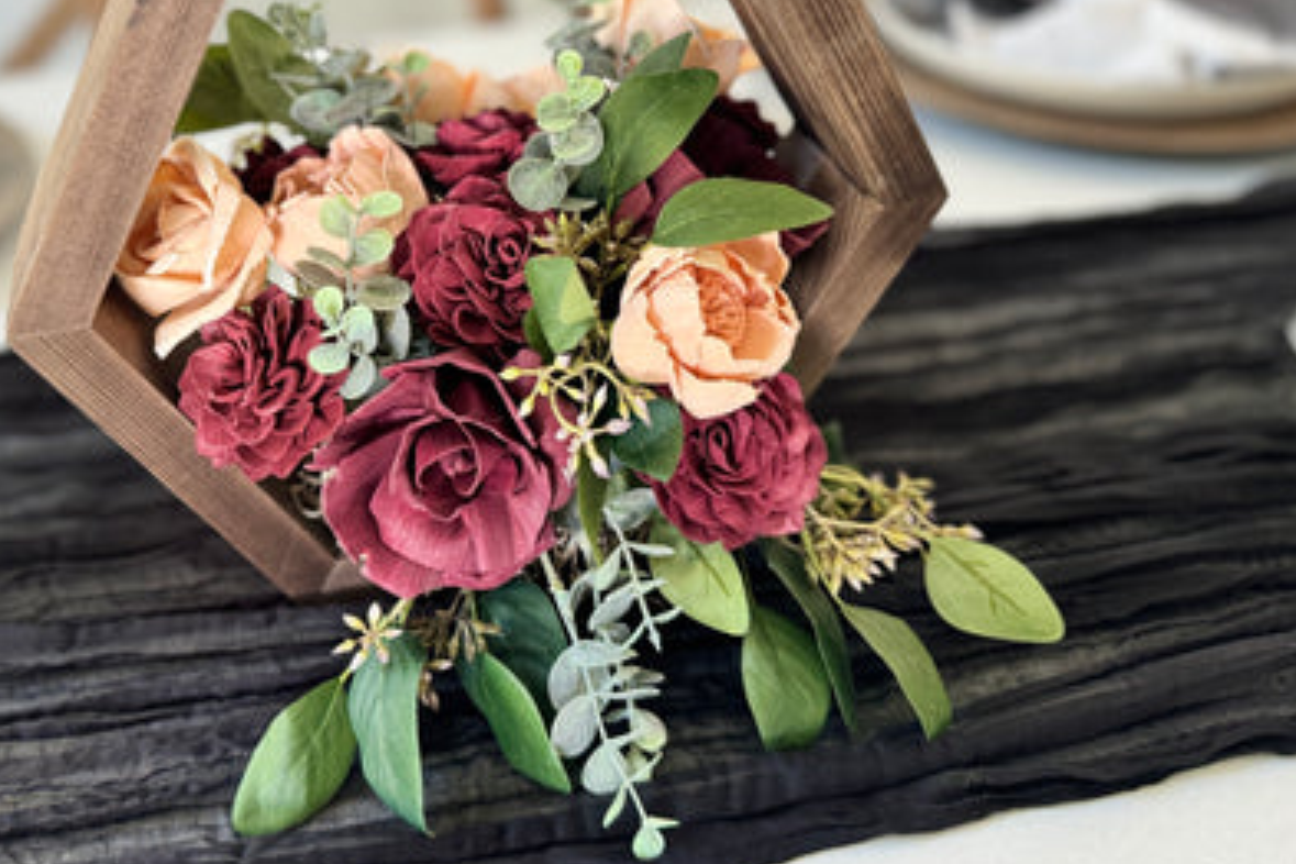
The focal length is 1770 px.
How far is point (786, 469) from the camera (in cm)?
55.1
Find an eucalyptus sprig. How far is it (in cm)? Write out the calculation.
Location: (357, 295)
Edge pixels: (351, 199), (357, 397)
Apparent size = √((357 − 351)² + (397 − 199)²) = 198 px
Actual size ≈ 6.2 cm
Distance = focal length × actual size ÷ apparent size = 1770 × 6.2 ÷ 198 = 55.4 cm
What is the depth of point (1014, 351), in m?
0.760
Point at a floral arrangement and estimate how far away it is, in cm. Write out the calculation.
Location: (532, 394)
Edge pixels: (229, 18), (809, 737)
Apparent size = √((809 − 229)² + (737 − 18)²) = 924 px
Actual size ≈ 29.5 cm
Distance = focal length × actual size ÷ apparent size = 1770 × 29.5 ÷ 924 = 56.5 cm
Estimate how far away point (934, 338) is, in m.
0.769
